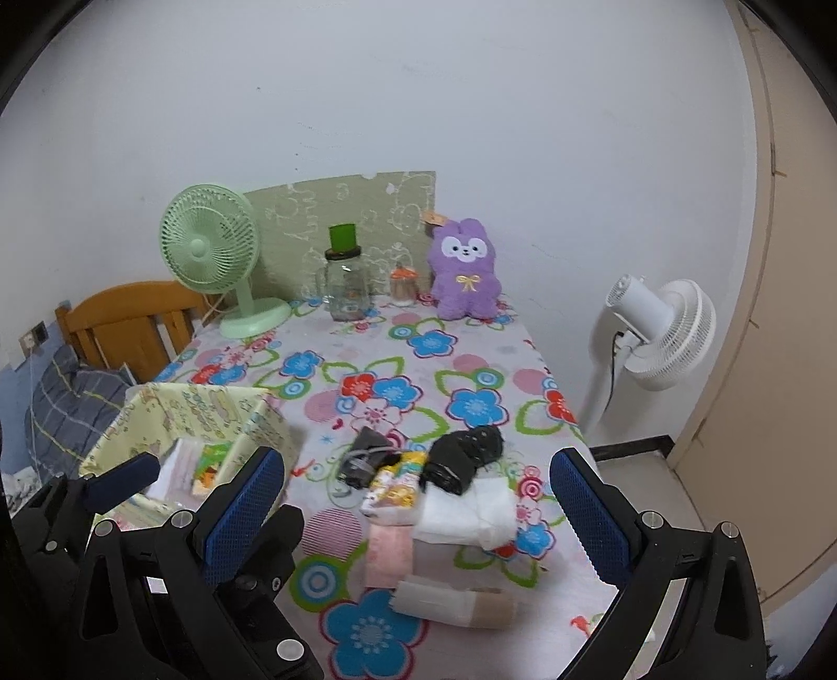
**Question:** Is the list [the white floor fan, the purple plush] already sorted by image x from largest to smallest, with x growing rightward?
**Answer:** Yes.

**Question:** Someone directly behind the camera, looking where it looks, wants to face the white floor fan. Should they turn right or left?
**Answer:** Right.

